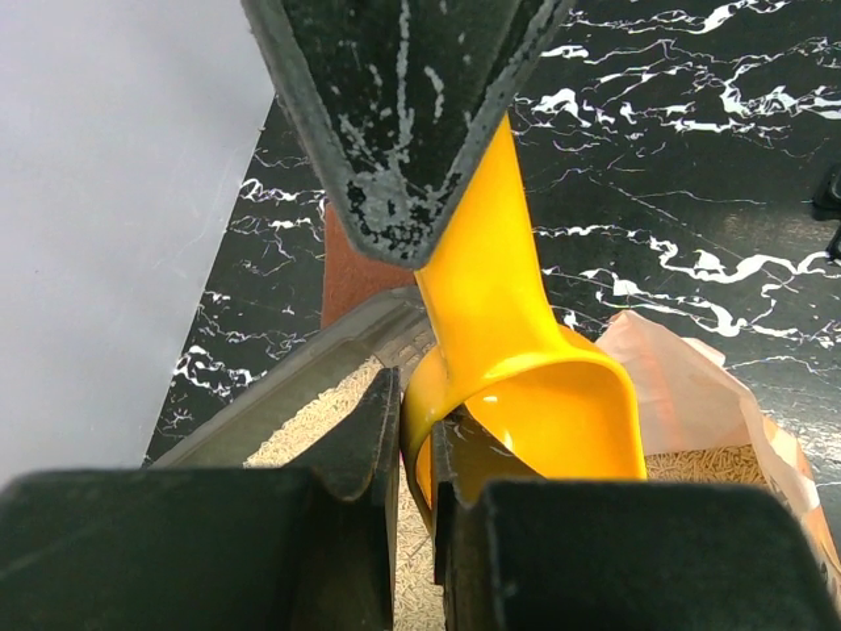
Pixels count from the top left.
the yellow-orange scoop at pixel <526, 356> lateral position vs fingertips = 0.9 in to the right
